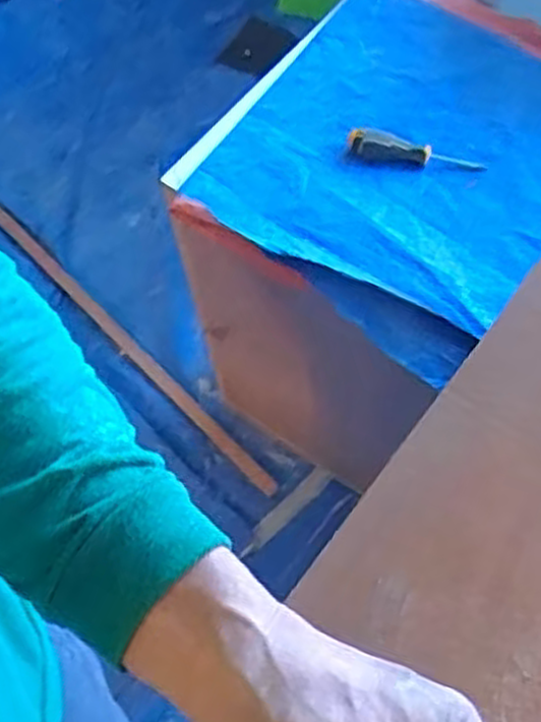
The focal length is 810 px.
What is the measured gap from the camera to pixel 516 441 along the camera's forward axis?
766 mm

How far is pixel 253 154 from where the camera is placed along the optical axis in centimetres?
97.8

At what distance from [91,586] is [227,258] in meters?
0.74

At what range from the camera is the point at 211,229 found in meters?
0.93

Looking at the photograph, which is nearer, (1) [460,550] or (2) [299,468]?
(1) [460,550]

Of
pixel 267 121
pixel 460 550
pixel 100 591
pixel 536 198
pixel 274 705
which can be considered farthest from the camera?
pixel 267 121

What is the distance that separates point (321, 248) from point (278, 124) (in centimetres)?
20.0

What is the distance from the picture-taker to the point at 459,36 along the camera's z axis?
1013mm

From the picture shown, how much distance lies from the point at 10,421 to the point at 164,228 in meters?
1.49

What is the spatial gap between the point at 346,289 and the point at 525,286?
189 mm

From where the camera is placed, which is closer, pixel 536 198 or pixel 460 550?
pixel 460 550

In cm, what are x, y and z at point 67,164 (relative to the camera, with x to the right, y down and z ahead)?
(-47.6, -46.4, 192.6)

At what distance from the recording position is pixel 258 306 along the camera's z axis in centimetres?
107.2

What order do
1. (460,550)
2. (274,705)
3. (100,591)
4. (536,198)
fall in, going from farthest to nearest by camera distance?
(536,198), (460,550), (100,591), (274,705)

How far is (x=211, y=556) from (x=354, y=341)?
1.953 ft

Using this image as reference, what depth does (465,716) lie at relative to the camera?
1.025 feet

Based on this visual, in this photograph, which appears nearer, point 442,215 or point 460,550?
point 460,550

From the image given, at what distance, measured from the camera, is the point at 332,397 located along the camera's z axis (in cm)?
113.0

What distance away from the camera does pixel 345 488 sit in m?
1.43

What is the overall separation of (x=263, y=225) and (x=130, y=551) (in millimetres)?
637

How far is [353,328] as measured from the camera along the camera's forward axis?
2.891 feet

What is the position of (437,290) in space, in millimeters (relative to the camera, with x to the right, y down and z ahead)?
(180, -76, 860)

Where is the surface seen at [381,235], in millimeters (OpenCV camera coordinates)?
(125, -141, 901)
